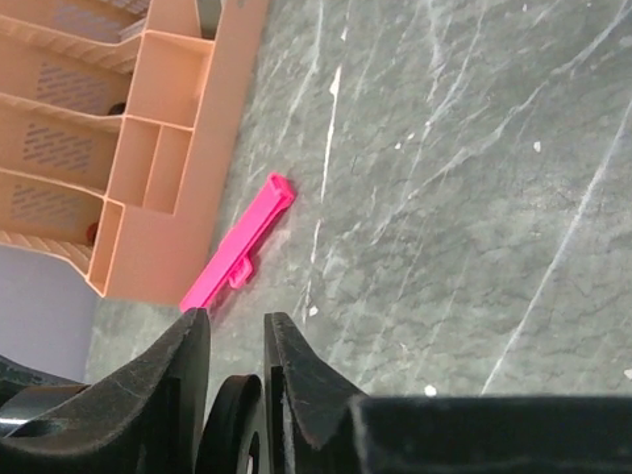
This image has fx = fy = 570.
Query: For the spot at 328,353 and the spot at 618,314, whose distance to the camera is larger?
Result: the spot at 328,353
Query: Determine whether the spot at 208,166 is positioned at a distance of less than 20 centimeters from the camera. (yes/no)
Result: no
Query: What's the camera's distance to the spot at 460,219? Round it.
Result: 31 centimeters
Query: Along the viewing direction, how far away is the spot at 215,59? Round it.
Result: 50 centimeters
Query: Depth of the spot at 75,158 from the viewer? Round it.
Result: 73 centimeters
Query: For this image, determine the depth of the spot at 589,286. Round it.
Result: 25 centimeters
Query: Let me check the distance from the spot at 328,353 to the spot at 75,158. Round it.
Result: 52 centimeters
